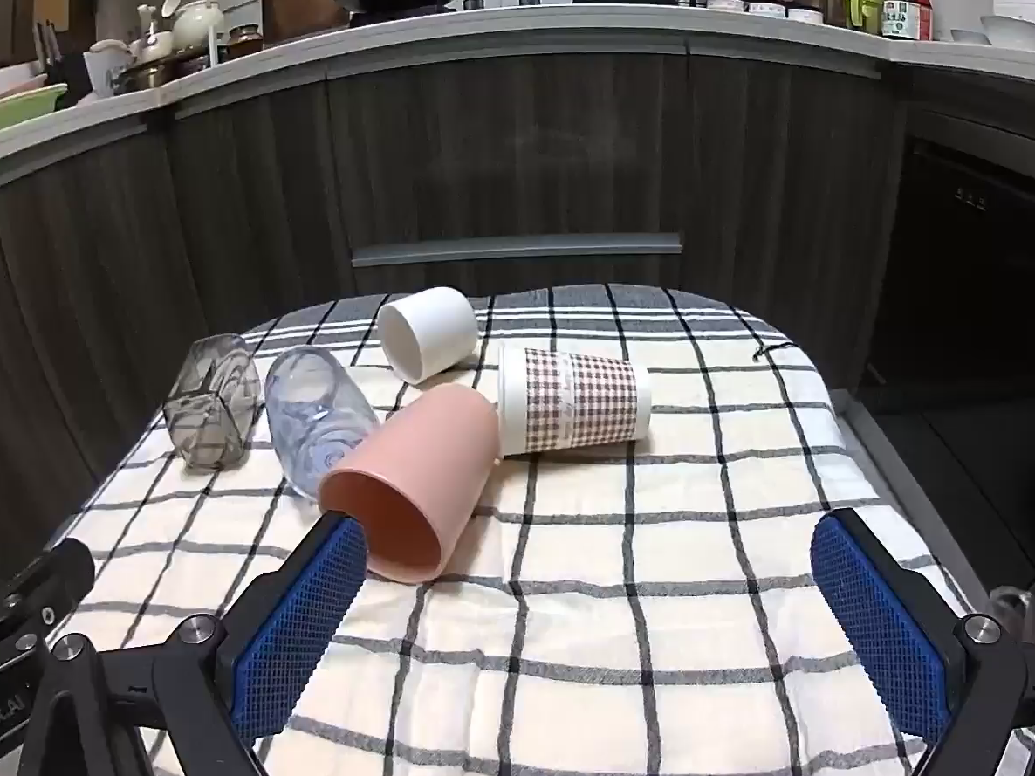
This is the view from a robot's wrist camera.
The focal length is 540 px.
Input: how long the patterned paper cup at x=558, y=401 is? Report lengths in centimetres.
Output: 9.1
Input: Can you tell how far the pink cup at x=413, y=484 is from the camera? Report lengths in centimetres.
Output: 22.9
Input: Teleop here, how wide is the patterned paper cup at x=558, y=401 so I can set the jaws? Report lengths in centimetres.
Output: 5.6
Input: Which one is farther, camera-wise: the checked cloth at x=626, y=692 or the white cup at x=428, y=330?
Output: white cup
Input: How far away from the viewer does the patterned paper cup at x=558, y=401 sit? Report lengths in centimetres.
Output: 31.3
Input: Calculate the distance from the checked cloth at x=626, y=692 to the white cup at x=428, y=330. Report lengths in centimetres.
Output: 28.5
